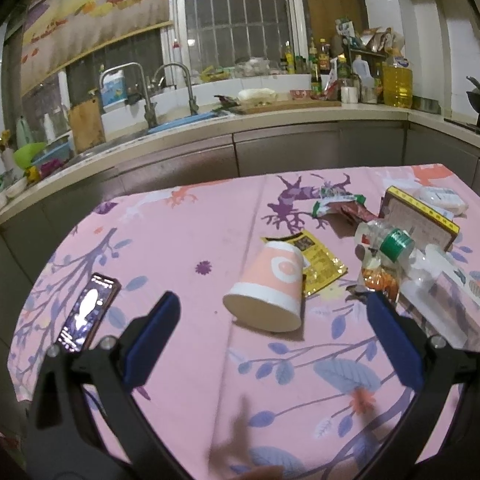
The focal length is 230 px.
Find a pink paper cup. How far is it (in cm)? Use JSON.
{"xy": [266, 300], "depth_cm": 19.4}
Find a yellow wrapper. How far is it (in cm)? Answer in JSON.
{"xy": [323, 267], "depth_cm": 28.0}
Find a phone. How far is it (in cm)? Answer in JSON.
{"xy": [83, 312], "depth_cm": 23.9}
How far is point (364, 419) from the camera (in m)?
0.144
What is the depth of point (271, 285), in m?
0.206
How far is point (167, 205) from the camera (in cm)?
47.6
